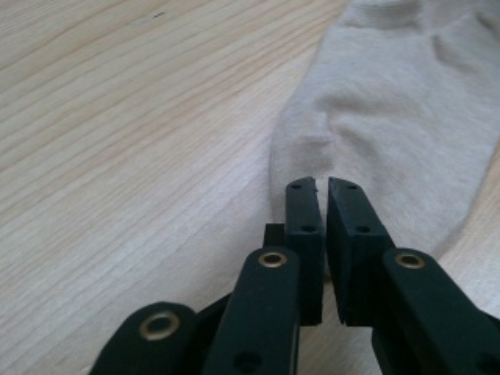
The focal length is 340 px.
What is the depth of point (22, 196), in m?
0.117
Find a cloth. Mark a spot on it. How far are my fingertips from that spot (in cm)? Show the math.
Where the fingertips would meet: at (316, 210), depth ~ 11.4 cm
Cloth: at (396, 113), depth ~ 13.4 cm
Ahead = object depth - fingertip depth = 13.4 - 11.4 = 2.0 cm
Right of the fingertips ~ 3.3 cm
Down from the fingertips ~ -3.7 cm
Straight-line distance = sqrt(ahead**2 + right**2 + down**2) = sqrt(2.0**2 + 3.3**2 + (-3.7)**2) = 5.3 cm
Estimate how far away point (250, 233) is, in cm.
11.5
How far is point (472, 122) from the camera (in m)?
0.137
